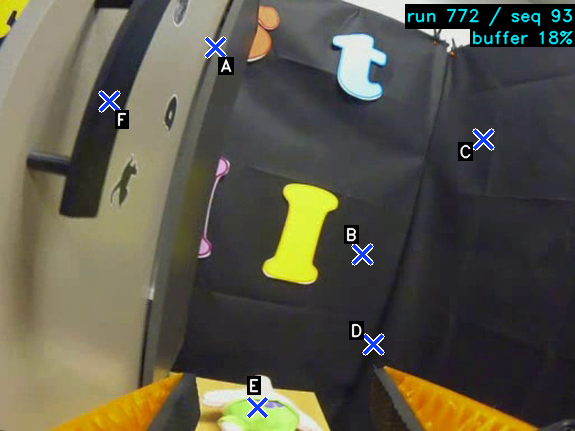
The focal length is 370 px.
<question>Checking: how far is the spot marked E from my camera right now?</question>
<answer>Somewhere near 20.0 inches.</answer>
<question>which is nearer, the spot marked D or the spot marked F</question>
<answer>The spot marked F, by the look of it.</answer>
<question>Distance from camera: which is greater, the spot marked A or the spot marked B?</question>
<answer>It's the spot marked B.</answer>
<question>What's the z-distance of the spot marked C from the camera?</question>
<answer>It's roughly 34.3 inches from the lens.</answer>
